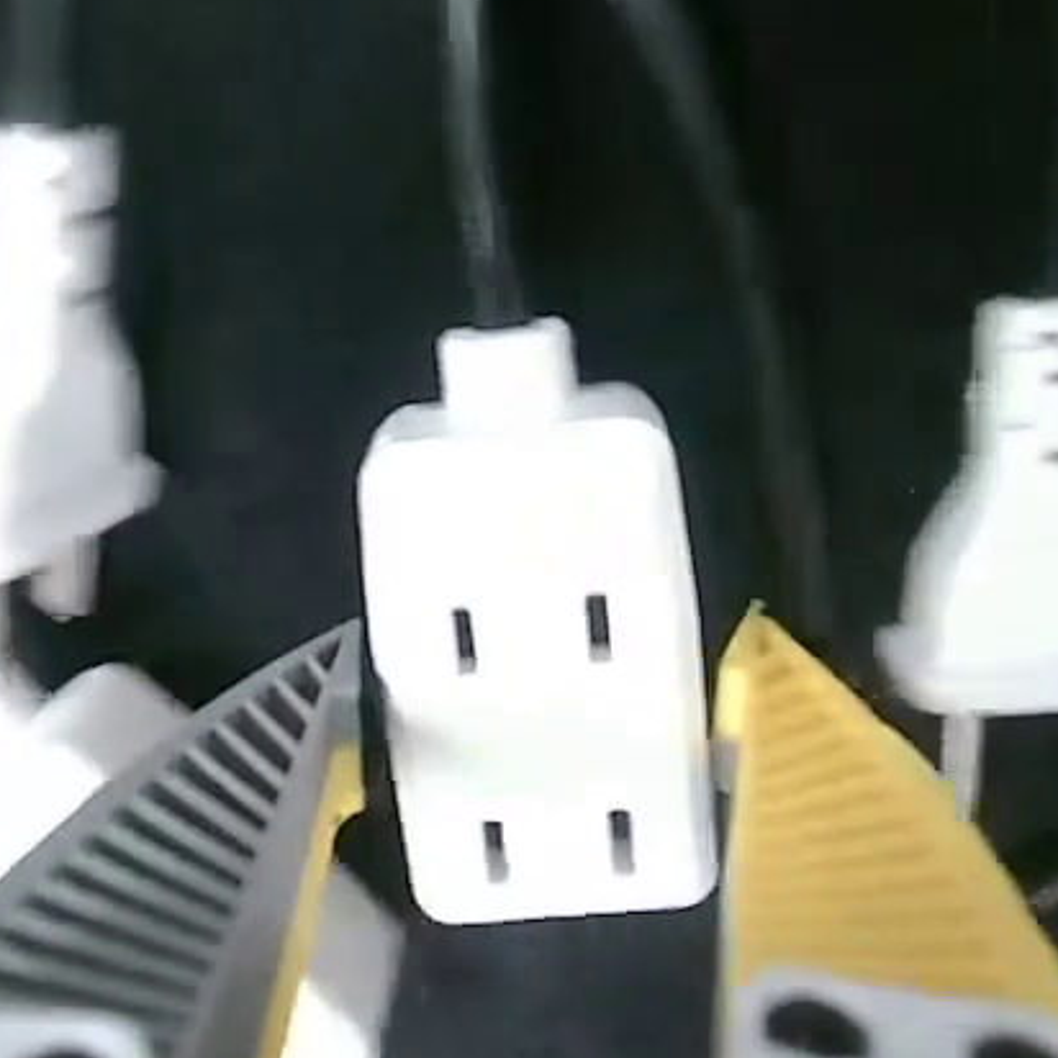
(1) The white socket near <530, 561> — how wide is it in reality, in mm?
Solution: It's about 32 mm across.
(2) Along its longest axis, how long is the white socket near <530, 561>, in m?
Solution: Somewhere around 0.06 m.
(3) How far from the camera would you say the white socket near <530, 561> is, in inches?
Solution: I'd estimate 4 in.
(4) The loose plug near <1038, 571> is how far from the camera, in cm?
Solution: Around 10 cm.
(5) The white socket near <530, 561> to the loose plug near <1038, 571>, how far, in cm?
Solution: My estimate is 5 cm.
